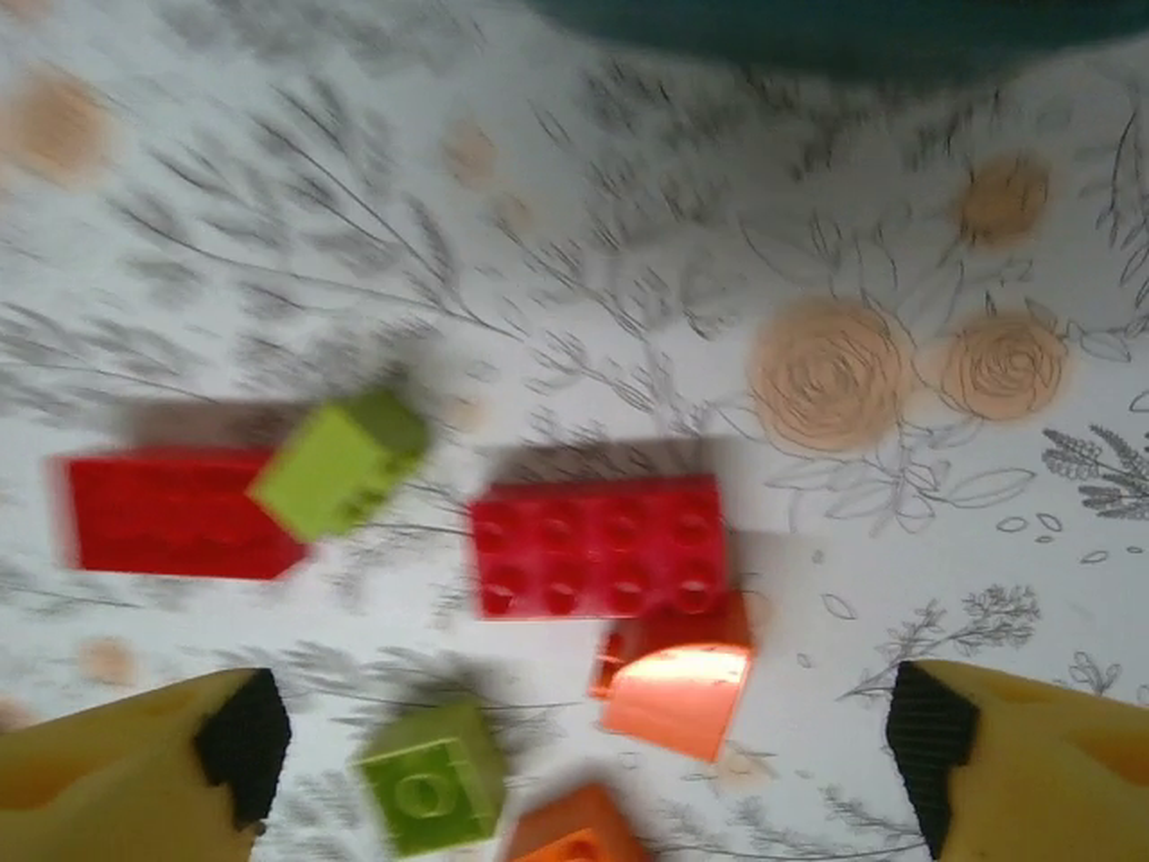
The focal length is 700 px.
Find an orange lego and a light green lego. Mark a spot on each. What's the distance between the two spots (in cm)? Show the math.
Orange lego: pixel (679, 692), depth ≈ 16.2 cm
Light green lego: pixel (338, 464), depth ≈ 16.6 cm
Gap across the image ≈ 9.6 cm
Depth gap = 16.6 - 16.2 = 0.4 cm
Straight-line distance = √(gap across the image² + depth gap²) = √(9.6² + 0.4²) = 9.6 cm
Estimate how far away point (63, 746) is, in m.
0.07
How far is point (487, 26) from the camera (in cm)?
17.3
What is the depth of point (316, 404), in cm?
19.7
